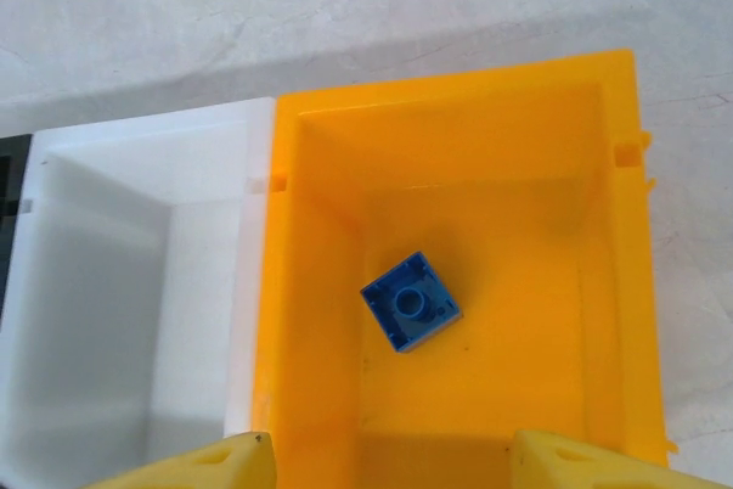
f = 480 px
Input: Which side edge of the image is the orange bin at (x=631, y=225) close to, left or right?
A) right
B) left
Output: A) right
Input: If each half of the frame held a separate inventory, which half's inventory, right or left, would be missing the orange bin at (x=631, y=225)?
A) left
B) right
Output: A) left
